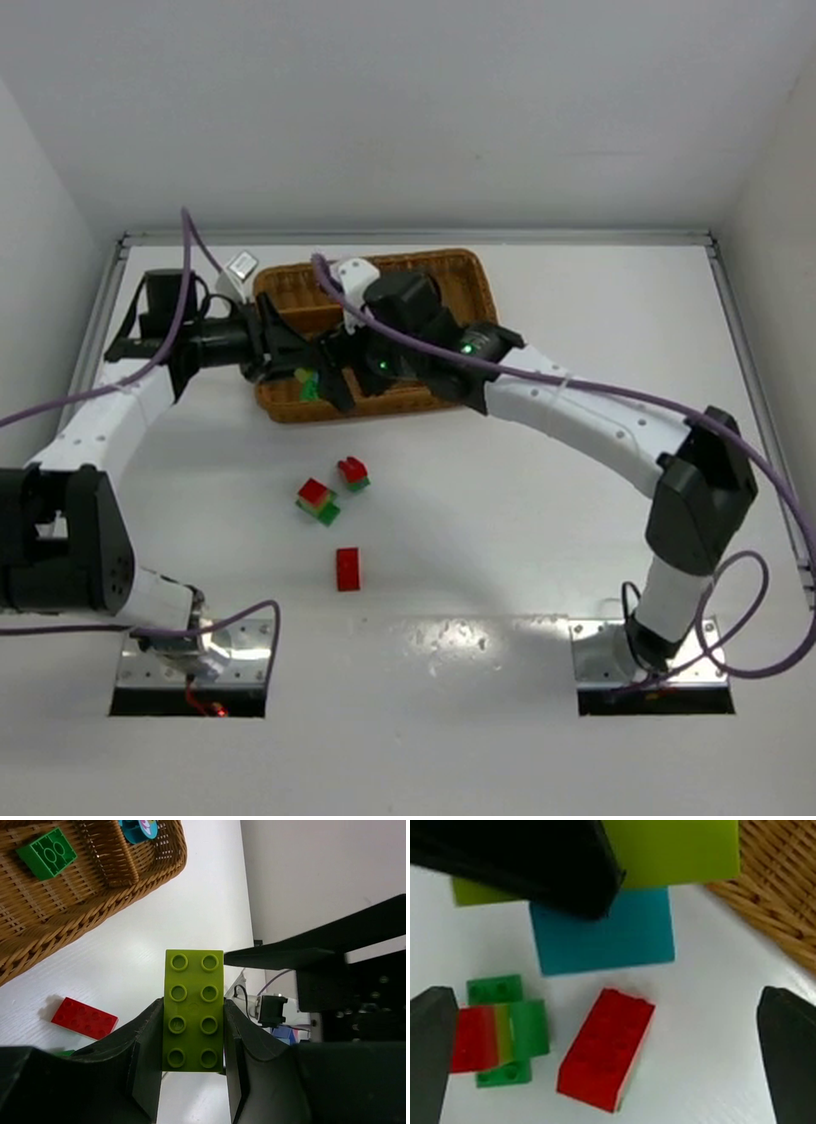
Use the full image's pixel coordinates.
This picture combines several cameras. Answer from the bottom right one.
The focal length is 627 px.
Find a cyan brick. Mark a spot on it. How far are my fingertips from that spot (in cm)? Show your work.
Where the fingertips would meet: pixel (604, 1002), depth ~ 14.9 cm
Cyan brick: pixel (602, 931), depth ~ 14.1 cm
Ahead = object depth - fingertip depth = 14.1 - 14.9 = -0.8 cm
Right of the fingertips ~ 0.0 cm
Down from the fingertips ~ -1.7 cm
Straight-line distance = sqrt(ahead**2 + right**2 + down**2) = sqrt((-0.8)**2 + 0.0**2 + (-1.7)**2) = 1.9 cm
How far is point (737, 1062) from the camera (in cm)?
34.4
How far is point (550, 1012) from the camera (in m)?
0.366
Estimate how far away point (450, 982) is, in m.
0.378
